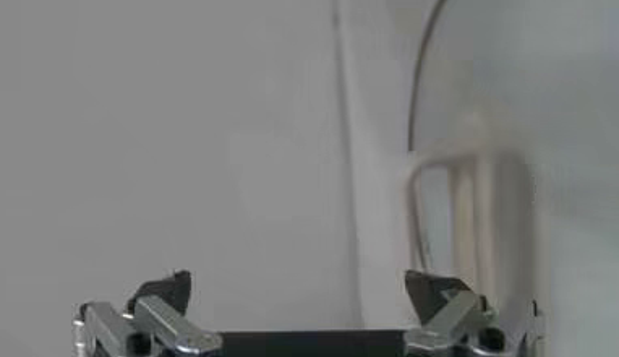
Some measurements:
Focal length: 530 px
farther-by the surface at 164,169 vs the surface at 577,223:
324 mm
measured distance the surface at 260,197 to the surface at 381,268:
155 mm
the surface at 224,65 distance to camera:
568 mm
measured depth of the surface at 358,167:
575 mm
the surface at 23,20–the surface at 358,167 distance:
381 mm
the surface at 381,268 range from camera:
547 mm
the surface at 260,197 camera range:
600 mm
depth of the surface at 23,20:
518 mm
